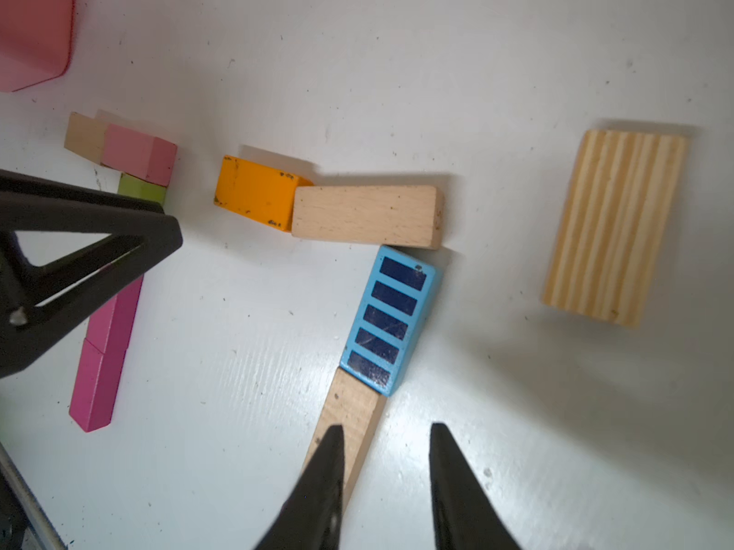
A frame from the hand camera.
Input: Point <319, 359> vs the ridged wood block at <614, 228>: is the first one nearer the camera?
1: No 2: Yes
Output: 1
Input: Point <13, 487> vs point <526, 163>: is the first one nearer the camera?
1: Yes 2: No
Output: 2
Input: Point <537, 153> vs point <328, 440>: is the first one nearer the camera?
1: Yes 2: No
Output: 2
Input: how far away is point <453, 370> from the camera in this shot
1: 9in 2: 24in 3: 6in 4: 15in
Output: 3
